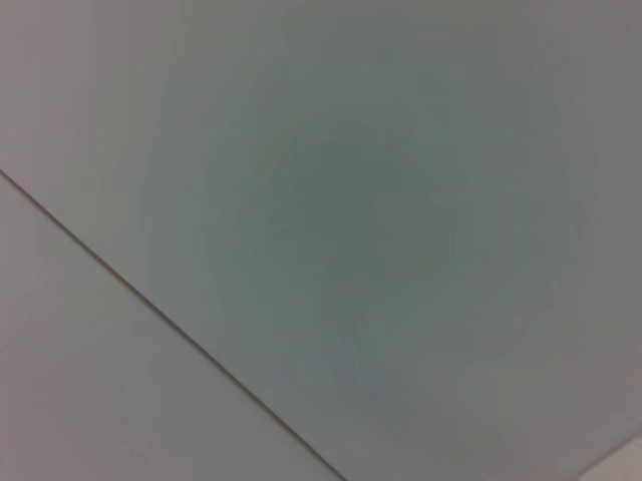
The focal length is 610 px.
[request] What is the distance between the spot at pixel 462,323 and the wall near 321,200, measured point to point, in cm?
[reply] 12.5
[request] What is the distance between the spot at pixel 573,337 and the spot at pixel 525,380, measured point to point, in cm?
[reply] 4.3
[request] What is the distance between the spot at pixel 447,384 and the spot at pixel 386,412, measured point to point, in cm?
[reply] 5.0
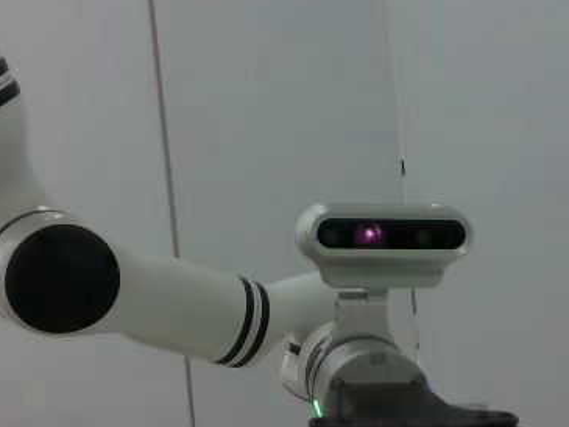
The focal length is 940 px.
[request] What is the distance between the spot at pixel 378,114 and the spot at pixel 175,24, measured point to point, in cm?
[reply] 34.2
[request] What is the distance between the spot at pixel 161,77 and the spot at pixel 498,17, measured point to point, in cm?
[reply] 52.1
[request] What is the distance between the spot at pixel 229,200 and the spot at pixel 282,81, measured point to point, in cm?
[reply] 20.4
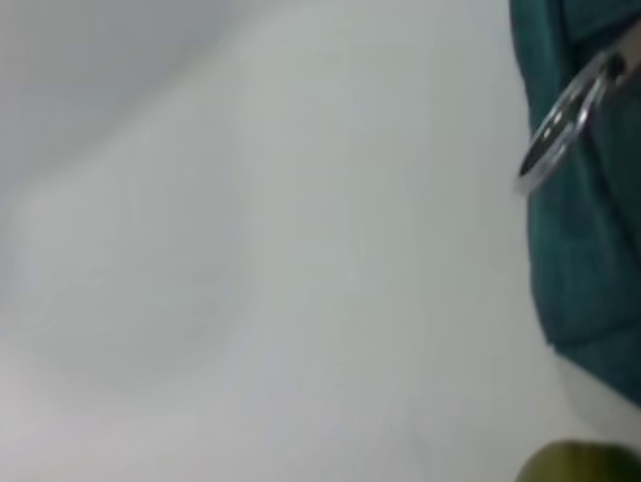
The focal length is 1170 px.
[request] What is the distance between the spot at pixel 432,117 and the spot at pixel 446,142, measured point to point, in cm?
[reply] 0.9
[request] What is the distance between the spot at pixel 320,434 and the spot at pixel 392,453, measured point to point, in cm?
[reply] 2.0
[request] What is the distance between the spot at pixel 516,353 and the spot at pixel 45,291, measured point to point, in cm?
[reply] 13.0
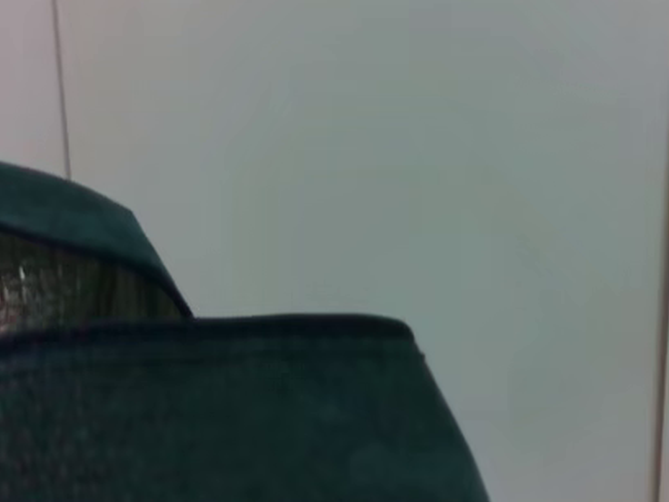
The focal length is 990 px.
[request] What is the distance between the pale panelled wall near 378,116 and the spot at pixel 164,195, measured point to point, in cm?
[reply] 14.5
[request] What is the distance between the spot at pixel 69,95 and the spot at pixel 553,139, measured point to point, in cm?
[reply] 29.4
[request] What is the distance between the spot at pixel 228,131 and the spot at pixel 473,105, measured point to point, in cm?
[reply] 13.9
